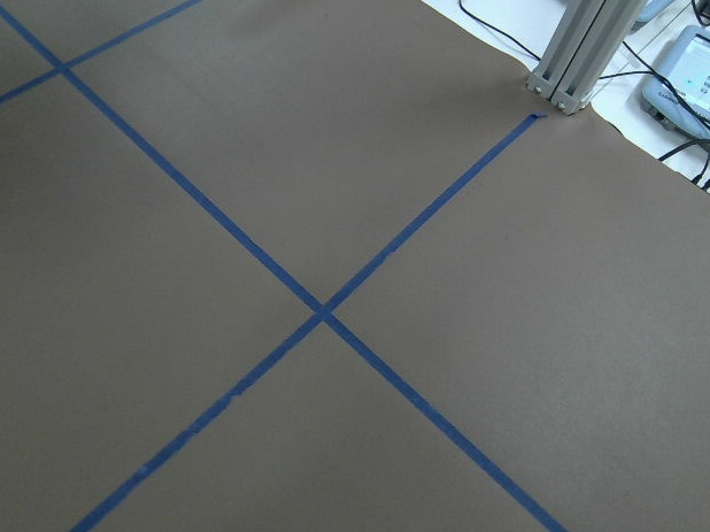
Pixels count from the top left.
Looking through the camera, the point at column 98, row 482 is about 39cm away.
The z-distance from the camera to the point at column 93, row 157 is 52cm.
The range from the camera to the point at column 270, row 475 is 40cm.
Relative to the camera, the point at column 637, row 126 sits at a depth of 76cm.
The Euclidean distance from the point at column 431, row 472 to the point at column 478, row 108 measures 40cm.
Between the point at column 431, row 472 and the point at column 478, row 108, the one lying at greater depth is the point at column 478, row 108.
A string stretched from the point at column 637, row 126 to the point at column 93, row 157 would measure 71cm.
